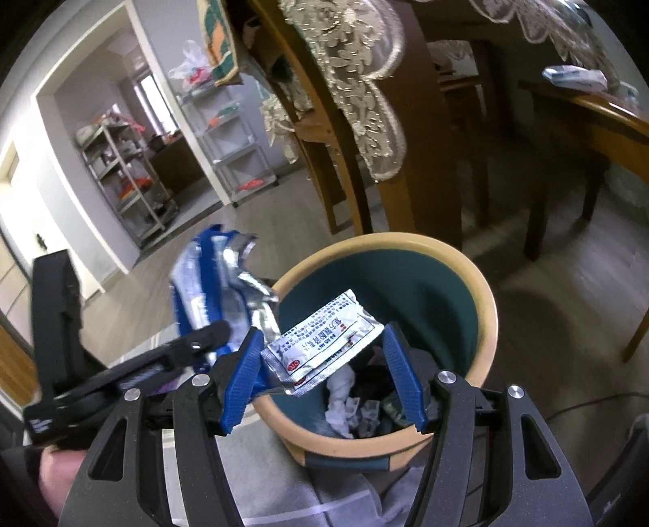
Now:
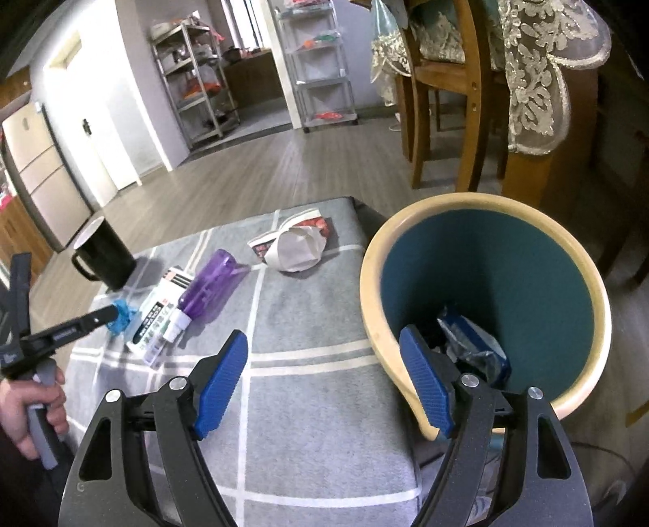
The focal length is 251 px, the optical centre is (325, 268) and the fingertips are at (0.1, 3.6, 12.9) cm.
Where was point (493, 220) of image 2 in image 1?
[364, 259]
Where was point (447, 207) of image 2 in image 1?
[315, 266]
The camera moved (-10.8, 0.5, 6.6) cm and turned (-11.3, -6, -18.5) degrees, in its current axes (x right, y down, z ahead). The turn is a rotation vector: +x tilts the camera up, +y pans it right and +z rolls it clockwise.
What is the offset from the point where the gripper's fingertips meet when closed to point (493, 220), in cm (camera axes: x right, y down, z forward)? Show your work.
Match in image 1: (364, 259)
Lens distortion: too large to triangulate
Depth ≈ 25.1 cm
Right of the camera ≈ 20.4 cm
Down from the camera ≈ -5.8 cm
From the fingertips = (right, down, depth) - fingertips = (20.4, -5.8, 25.1) - (0.1, 3.6, 12.9) = (20.3, -9.4, 12.2) cm
Between the fingers? no
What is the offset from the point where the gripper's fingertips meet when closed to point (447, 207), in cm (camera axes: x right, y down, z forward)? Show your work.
Match in image 1: (315, 266)
Lens distortion: too large to triangulate
Depth ≈ 25.6 cm
Right of the camera ≈ 14.0 cm
Down from the camera ≈ -7.0 cm
From the fingertips = (right, down, depth) - fingertips = (14.0, -7.0, 25.6) - (0.1, 3.6, 12.9) = (13.9, -10.6, 12.7) cm
Between the fingers? no
